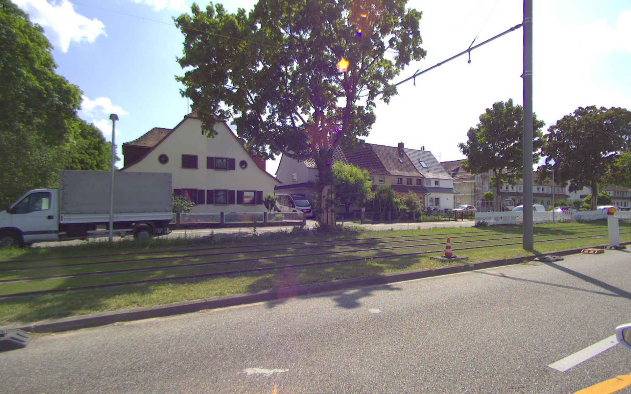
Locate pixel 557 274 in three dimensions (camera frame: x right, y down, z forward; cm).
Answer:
(526, 159, 711)

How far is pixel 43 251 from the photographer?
998 centimetres

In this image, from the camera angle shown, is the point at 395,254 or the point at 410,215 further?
the point at 410,215

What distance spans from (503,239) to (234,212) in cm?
2020

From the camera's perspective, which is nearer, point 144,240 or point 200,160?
point 144,240

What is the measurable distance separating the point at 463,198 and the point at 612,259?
48.5m

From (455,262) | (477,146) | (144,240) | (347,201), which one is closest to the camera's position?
(455,262)

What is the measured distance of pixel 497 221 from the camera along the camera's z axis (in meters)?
26.0

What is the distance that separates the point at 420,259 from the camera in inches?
328

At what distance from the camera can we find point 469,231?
699 inches

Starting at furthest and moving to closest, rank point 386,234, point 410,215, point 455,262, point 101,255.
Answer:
point 410,215 > point 386,234 > point 101,255 > point 455,262

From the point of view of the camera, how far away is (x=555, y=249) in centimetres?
1061

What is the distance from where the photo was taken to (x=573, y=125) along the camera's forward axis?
35.3 m

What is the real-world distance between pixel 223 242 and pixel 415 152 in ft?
147

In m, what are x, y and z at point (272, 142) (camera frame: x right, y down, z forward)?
(-2.32, -2.84, 16.69)

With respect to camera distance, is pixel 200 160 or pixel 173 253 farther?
pixel 200 160

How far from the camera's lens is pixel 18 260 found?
8.64 m

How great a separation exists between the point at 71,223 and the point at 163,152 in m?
15.3

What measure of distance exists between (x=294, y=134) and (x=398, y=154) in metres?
34.7

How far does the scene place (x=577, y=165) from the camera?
3289 centimetres

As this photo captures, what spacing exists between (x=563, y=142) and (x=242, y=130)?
1398 inches

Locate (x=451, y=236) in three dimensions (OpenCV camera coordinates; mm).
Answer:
(6312, 1671, 15276)

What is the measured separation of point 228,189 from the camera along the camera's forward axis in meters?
28.7
